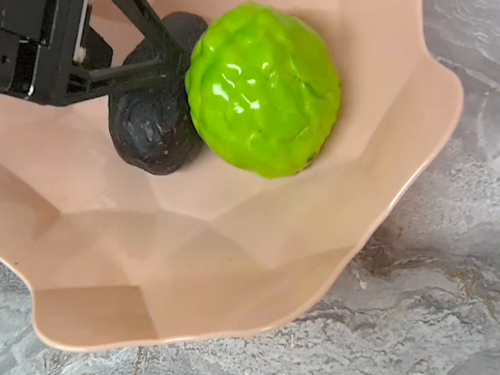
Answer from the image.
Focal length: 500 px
<question>Does the dark avocado appear somewhere other than right of the photo's centre?
1) yes
2) no</question>
<answer>1</answer>
<question>For an observer opposite the camera and looking at it, does the bumpy lime-green ball appear to the left of the dark avocado?
1) no
2) yes</question>
<answer>2</answer>
